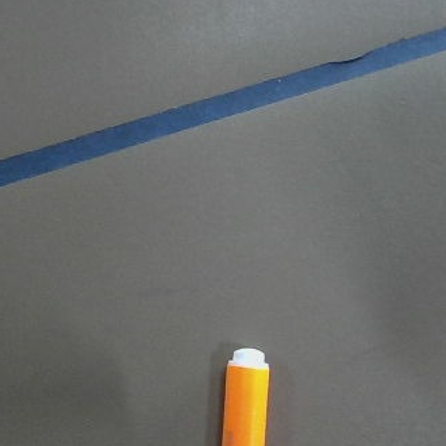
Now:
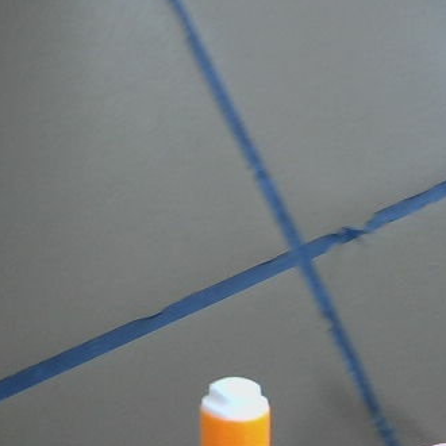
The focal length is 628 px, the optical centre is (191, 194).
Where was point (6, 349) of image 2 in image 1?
[172, 78]
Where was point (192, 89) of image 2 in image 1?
out of view
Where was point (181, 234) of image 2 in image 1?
out of view
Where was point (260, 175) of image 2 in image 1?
out of view
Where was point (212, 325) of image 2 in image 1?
[426, 81]
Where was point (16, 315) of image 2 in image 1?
[185, 39]
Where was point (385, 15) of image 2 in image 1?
out of view
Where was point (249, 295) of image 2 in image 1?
out of view
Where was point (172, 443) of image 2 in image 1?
[374, 214]
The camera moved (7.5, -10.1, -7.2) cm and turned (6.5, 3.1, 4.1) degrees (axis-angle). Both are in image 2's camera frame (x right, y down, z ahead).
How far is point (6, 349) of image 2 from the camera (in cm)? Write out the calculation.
Same point in image 1: (172, 78)
Lens distortion: small
Corrected for the turn = (172, 78) rotated by (-6.5, -3.1, -4.1) degrees = (133, 153)
Shift in y = 153 - 349 = -196 px
Pixels from centre = 153 - 194 = -41 px
Depth = (focal length * move down - pixels from centre * move ahead) / shift = (628 * (-10.1) - (-41) * (-7.2)) / (-196) = (-6342.8 - 295.2) / (-196) = -6638 / (-196) = 33.9 cm
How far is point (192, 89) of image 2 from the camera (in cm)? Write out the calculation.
Same point in image 1: out of view, so can't triangulate
Depth: about 41.2 cm
